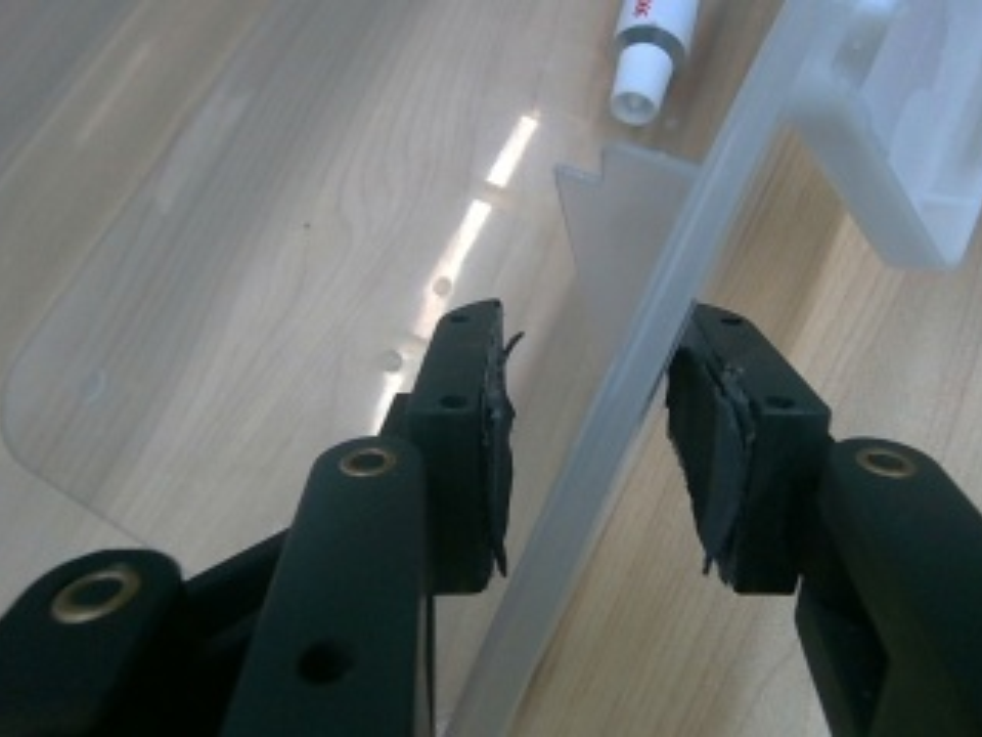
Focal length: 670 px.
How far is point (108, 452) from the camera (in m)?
0.183
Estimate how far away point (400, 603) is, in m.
0.056
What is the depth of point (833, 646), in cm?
6.9
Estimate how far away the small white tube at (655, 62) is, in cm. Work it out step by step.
Physical size ≈ 1.7 cm
Edge pixels: (620, 60), (681, 64)
Size in pixels = √((681 - 620)² + (64 - 60)²) = 61 px
Depth = focal length × physical size / size in pixels = 670 × 1.7 / 61 = 18.7 cm
